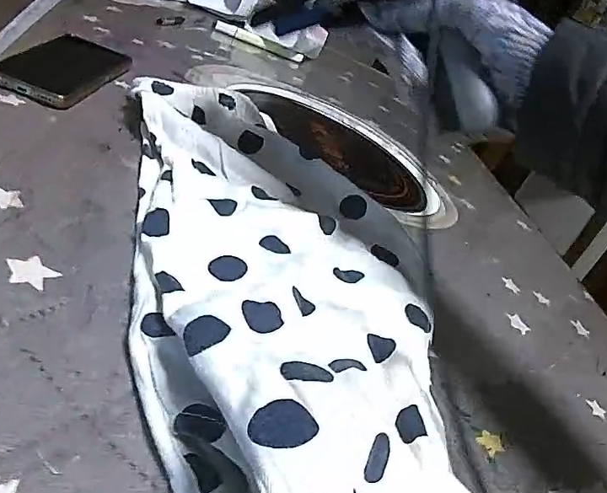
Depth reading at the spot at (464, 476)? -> 304 millimeters
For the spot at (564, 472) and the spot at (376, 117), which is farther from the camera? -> The spot at (376, 117)
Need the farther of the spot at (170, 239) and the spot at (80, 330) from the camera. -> The spot at (170, 239)
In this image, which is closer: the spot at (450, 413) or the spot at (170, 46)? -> The spot at (450, 413)
